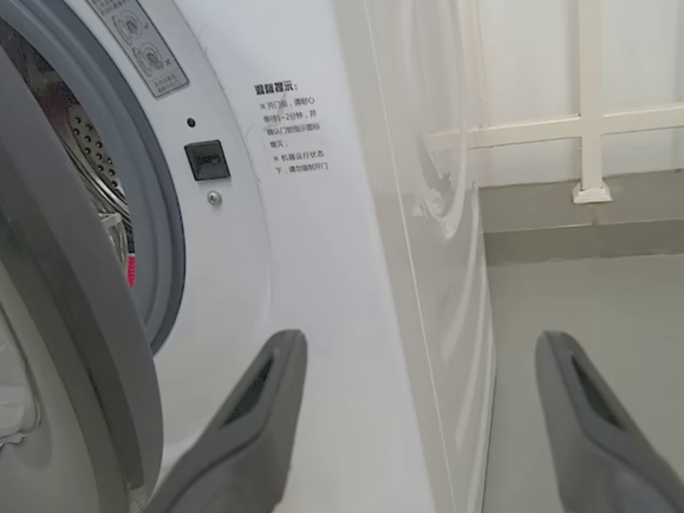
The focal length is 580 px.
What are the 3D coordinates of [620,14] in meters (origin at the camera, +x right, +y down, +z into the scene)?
(0.555, -0.485, 1.140)

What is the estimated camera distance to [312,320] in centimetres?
35.8

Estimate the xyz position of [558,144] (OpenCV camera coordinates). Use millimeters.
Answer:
(480, -250, 1274)

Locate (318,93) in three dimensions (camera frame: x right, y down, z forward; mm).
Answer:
(-12, -80, 296)

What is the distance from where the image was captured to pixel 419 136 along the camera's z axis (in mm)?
425

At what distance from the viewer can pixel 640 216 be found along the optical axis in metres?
1.091

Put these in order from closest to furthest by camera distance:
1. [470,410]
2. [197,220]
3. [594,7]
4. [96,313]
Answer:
[96,313] < [197,220] < [470,410] < [594,7]

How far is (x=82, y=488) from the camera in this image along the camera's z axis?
27.5 centimetres

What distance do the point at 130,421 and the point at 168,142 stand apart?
6.80 inches

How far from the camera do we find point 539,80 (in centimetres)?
123.0

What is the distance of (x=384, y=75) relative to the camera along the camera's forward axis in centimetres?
34.0

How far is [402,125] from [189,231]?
0.150 meters

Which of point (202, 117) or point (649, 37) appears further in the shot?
point (649, 37)

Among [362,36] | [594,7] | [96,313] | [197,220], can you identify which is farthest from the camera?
[594,7]

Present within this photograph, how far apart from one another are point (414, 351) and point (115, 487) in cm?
18.9

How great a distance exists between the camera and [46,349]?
23.1cm

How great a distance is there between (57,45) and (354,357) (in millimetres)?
245

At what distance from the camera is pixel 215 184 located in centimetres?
35.9

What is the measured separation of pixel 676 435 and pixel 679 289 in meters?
0.382

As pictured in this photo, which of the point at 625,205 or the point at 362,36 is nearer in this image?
the point at 362,36

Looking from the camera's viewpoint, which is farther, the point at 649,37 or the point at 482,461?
the point at 649,37

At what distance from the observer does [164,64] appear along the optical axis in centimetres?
33.4

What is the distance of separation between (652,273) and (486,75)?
553mm
